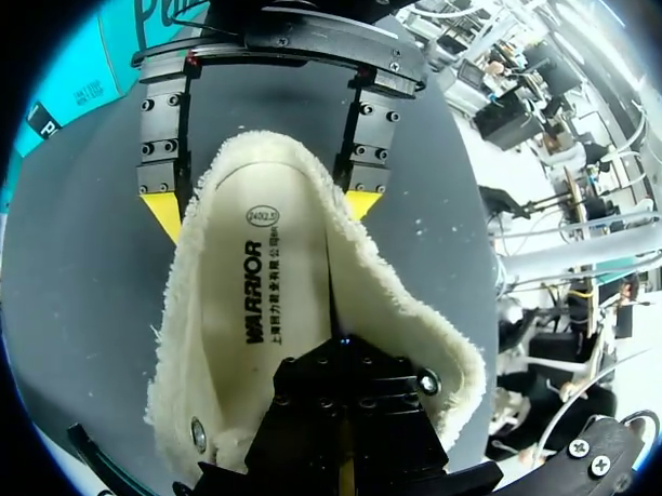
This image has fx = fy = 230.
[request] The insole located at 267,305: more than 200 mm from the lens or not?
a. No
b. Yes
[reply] a
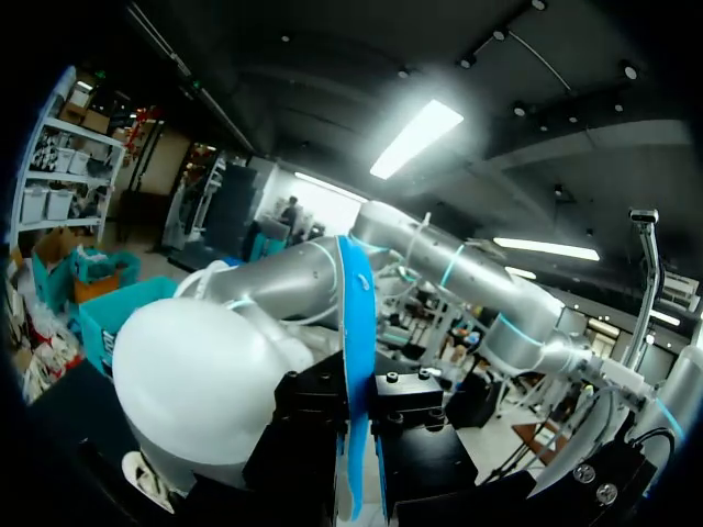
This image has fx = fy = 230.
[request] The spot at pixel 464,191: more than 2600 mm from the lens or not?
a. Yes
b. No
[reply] a
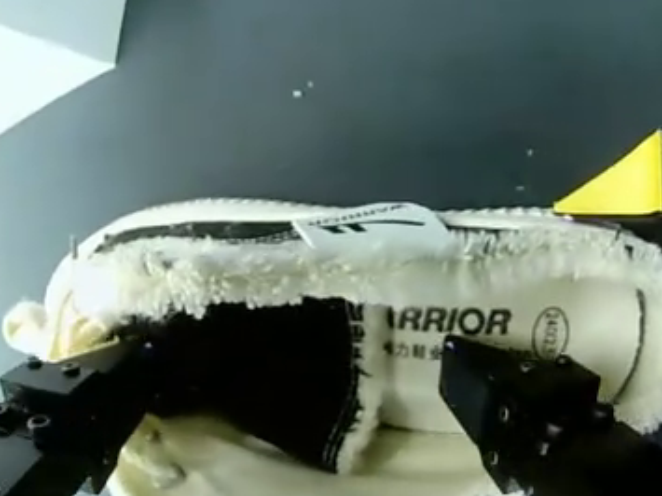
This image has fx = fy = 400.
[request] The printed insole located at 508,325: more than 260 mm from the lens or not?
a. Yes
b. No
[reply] b
